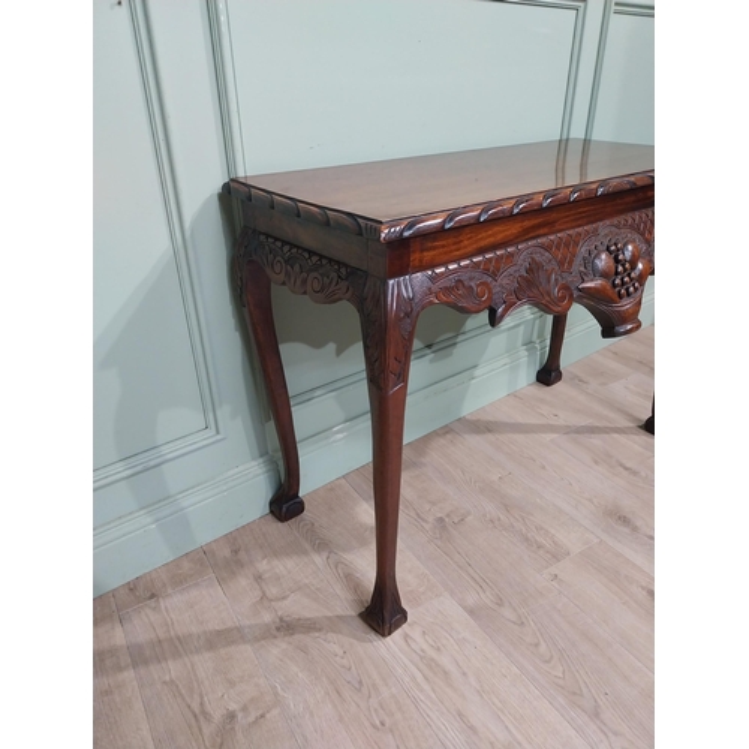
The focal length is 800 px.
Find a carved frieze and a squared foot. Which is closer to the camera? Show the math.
Carved frieze: at (472, 285), depth ≈ 145.7 cm
Squared foot: at (384, 616), depth ≈ 166.0 cm
Compare the depths: 145.7 < 166.0
Closer: carved frieze
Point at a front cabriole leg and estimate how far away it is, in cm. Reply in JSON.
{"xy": [387, 430], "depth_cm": 147.9}
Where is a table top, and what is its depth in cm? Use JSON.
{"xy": [450, 186], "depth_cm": 153.9}
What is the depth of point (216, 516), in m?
1.925
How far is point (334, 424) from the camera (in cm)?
209.7
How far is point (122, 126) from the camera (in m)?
1.506
